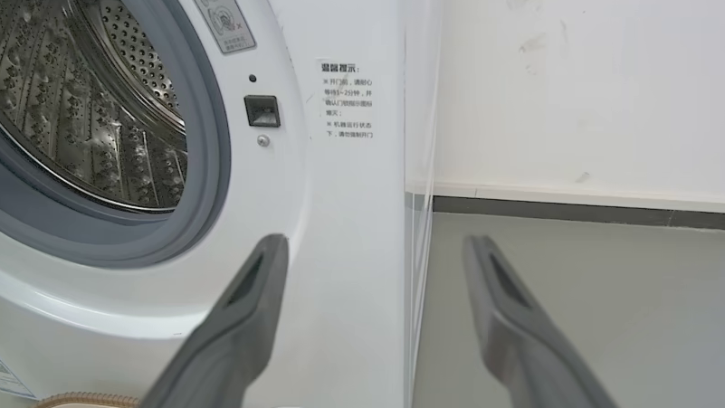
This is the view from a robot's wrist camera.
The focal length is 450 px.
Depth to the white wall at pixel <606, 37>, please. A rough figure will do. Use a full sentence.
The white wall at pixel <606, 37> is at a depth of 76 cm.
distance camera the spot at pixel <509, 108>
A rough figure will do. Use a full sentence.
The estimated depth of the spot at pixel <509, 108> from the camera is 87 cm.
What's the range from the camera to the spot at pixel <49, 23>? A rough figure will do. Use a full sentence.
Measured from the camera, the spot at pixel <49, 23> is 67 cm away.
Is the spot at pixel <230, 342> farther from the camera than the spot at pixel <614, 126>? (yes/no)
No.
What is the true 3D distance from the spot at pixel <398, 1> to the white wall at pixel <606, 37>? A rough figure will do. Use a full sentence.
The white wall at pixel <606, 37> lies at a distance from the spot at pixel <398, 1> of about 69 cm.
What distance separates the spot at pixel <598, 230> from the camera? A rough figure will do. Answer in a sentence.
The camera's distance to the spot at pixel <598, 230> comes out to 95 cm.
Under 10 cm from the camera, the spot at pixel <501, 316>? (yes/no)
Yes.
